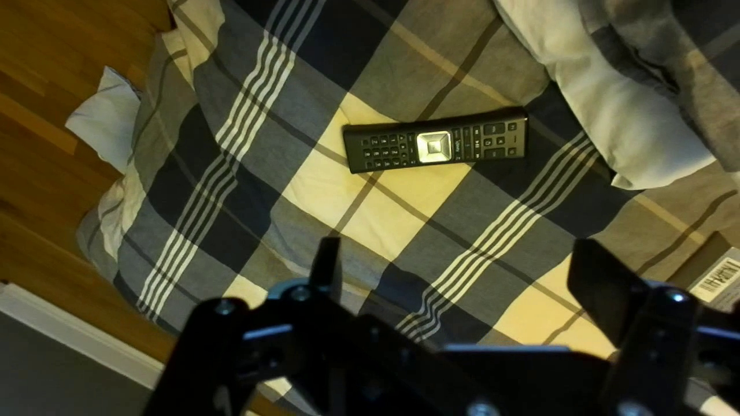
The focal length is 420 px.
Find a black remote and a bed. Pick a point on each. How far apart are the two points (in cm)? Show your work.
Black remote: at (375, 151), depth ≈ 45.1 cm
Bed: at (324, 200), depth ≈ 49.7 cm
Offset in the image plane ≈ 7.9 cm
Depth offset = 49.7 − 45.1 = 4.6 cm
Total distance = √(offset in the image plane² + depth offset²) = √(7.9² + 4.6²) = 9.1 cm
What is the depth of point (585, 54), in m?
0.356
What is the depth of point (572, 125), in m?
0.425
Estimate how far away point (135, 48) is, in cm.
109.1
